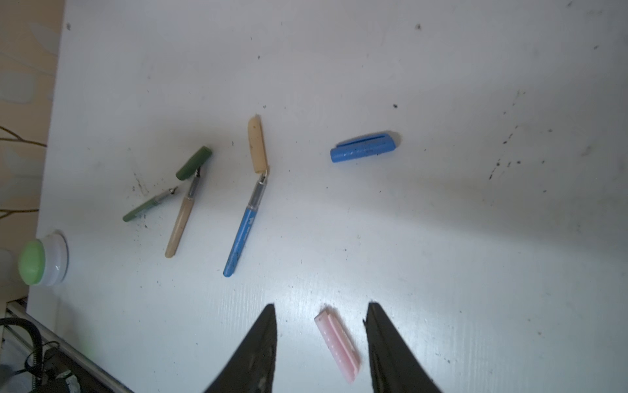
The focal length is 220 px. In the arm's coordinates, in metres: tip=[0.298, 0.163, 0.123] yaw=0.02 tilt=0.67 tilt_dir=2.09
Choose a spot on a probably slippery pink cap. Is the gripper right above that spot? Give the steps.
Probably slippery pink cap: at (337, 340)
Spot straight below the gripper: (364, 263)
Gap right in the picture: about -0.027 m
Gap up in the picture: about -0.068 m
Picture right, in the arm's axes = (cos(yaw), sin(yaw)) = (cos(0.02), sin(0.02)) = (1.000, 0.020)
Picture up, in the arm's axes = (-sin(yaw), cos(yaw)) = (-0.020, 1.000)
Move = gap right * picture right + gap up * picture up = -0.027 * (1.000, 0.020) + (-0.068) * (-0.020, 1.000) = (-0.026, -0.069) m
Target = tip + move = (0.298, 0.163) + (-0.026, -0.069) = (0.272, 0.094) m
Length of the move = sqrt((-0.026)^2 + (-0.069)^2) = 0.074 m
Lined up (within 0.02 m)? 0.074 >= 0.02, so no
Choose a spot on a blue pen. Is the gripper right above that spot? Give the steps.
Blue pen: at (256, 197)
Spot straight below the gripper: (364, 263)
Gap right in the picture: about -0.115 m
Gap up in the picture: about 0.059 m
Picture right, in the arm's axes = (cos(yaw), sin(yaw)) = (cos(0.02), sin(0.02)) = (1.000, 0.020)
Picture up, in the arm's axes = (-sin(yaw), cos(yaw)) = (-0.020, 1.000)
Move = gap right * picture right + gap up * picture up = -0.115 * (1.000, 0.020) + 0.059 * (-0.020, 1.000) = (-0.116, 0.057) m
Target = tip + move = (0.298, 0.163) + (-0.116, 0.057) = (0.182, 0.220) m
Length of the move = sqrt((-0.116)^2 + 0.057^2) = 0.129 m
Lined up (within 0.02 m)? 0.129 >= 0.02, so no
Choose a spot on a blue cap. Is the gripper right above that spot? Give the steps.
Blue cap: at (376, 143)
Spot straight below the gripper: (364, 263)
Gap right in the picture: about 0.016 m
Gap up in the picture: about 0.099 m
Picture right, in the arm's axes = (cos(yaw), sin(yaw)) = (cos(0.02), sin(0.02)) = (1.000, 0.020)
Picture up, in the arm's axes = (-sin(yaw), cos(yaw)) = (-0.020, 1.000)
Move = gap right * picture right + gap up * picture up = 0.016 * (1.000, 0.020) + 0.099 * (-0.020, 1.000) = (0.014, 0.099) m
Target = tip + move = (0.298, 0.163) + (0.014, 0.099) = (0.312, 0.262) m
Length of the move = sqrt(0.014^2 + 0.099^2) = 0.100 m
Lined up (within 0.02 m)? 0.100 >= 0.02, so no
